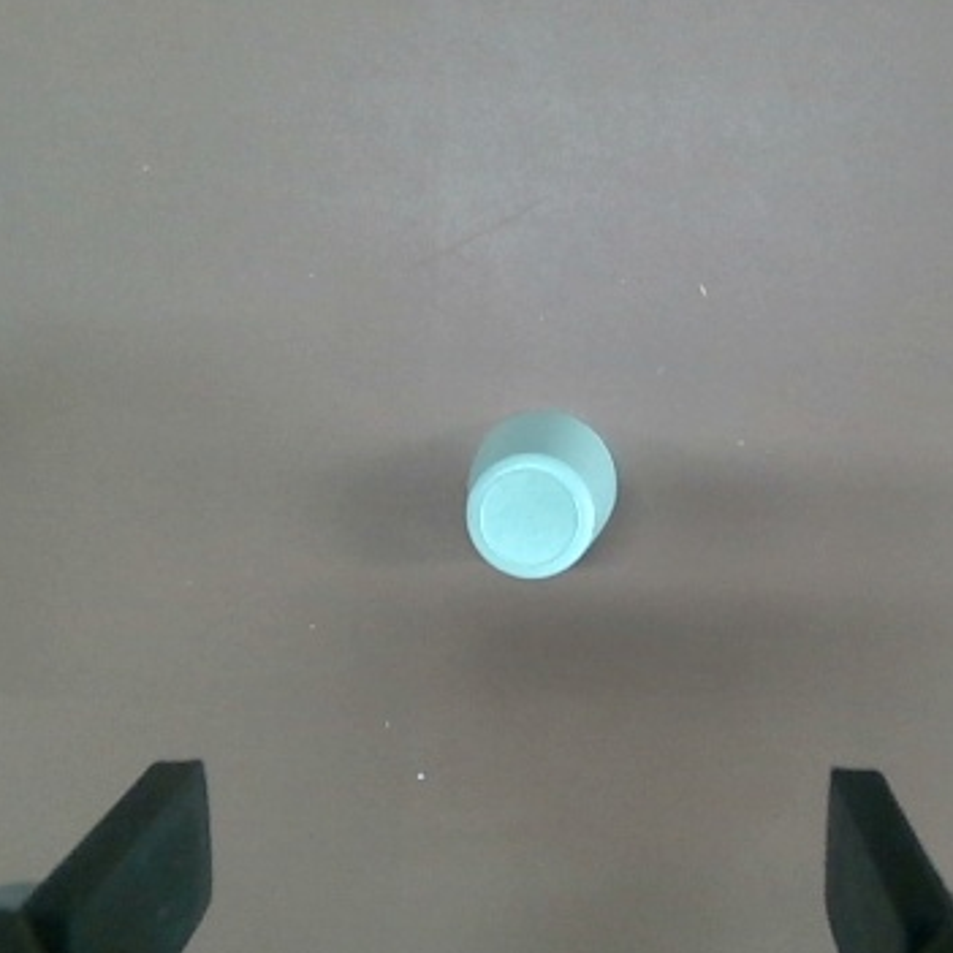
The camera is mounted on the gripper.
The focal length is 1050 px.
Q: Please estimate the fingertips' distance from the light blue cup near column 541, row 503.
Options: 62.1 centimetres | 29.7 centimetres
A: 29.7 centimetres
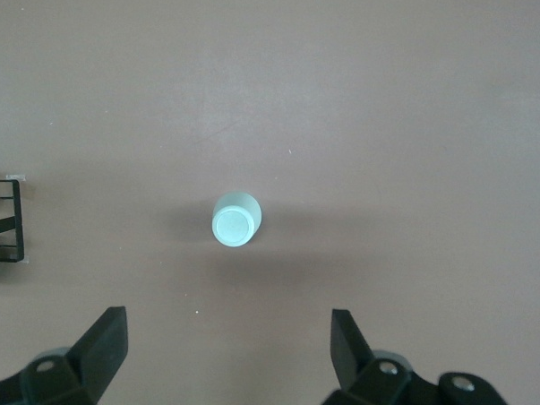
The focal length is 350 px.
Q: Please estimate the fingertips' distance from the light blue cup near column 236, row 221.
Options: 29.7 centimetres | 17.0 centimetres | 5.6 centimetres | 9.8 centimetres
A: 29.7 centimetres
